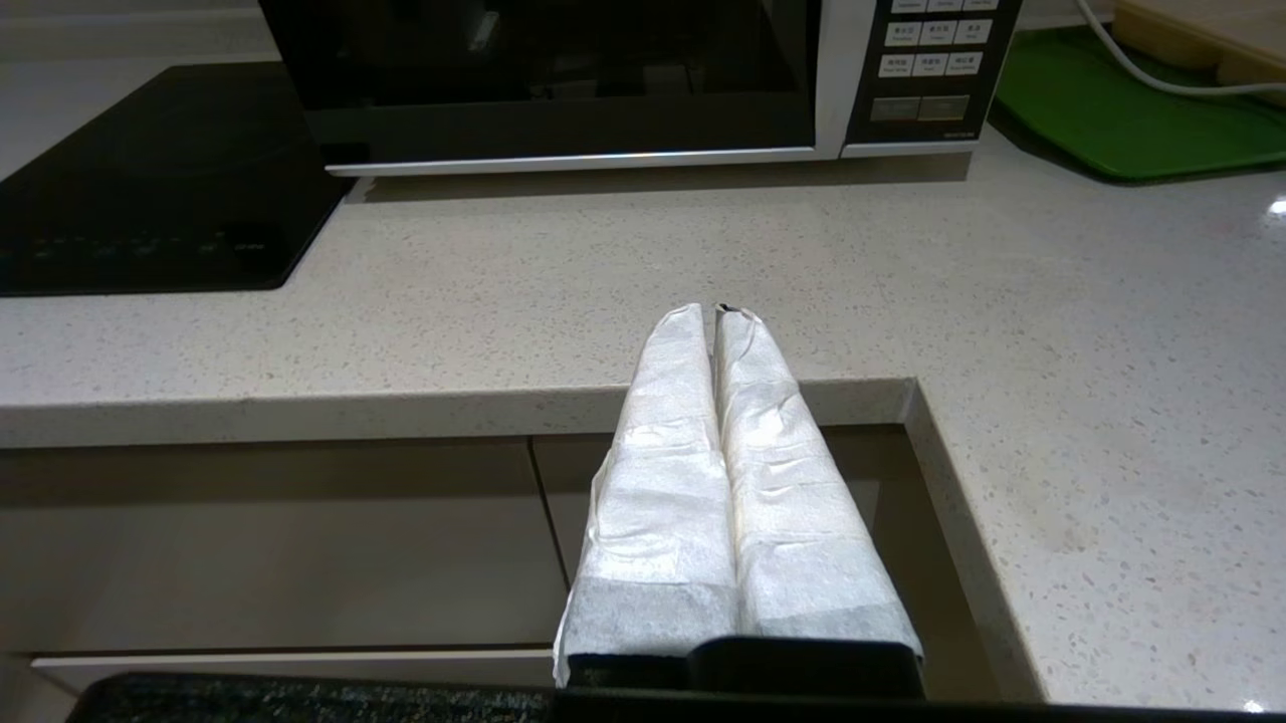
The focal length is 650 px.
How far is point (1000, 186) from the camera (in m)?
0.480
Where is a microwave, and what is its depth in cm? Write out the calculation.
Position in the image: (453, 86)
Edges: (295, 87), (994, 87)
Span in the image = 994 − 295 = 699 px
Real span ≈ 48.1 cm
Depth = focal length × real span / span in the image = 650 × 48.1 / 699 = 44.7 cm
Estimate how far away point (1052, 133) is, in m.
0.519
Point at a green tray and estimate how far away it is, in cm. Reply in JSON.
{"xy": [1145, 134], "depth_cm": 51.6}
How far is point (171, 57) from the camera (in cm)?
83.1
